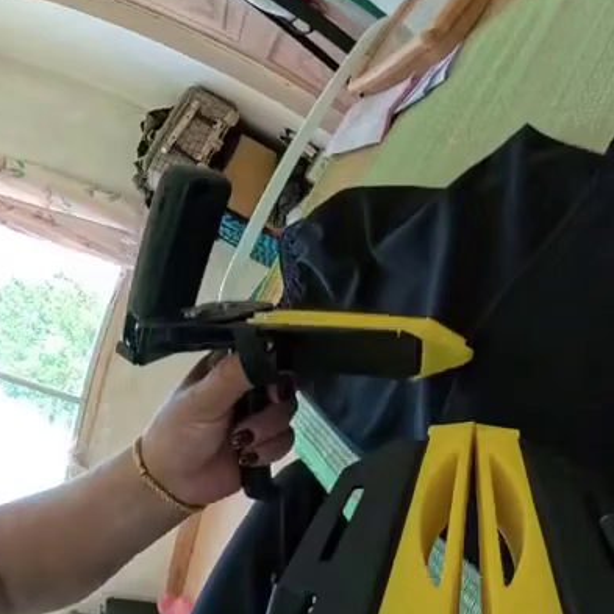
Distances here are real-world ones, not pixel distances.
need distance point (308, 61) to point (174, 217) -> Around 164.7cm
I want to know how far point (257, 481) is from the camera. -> Around 26.7cm
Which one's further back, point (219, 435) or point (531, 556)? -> Point (219, 435)
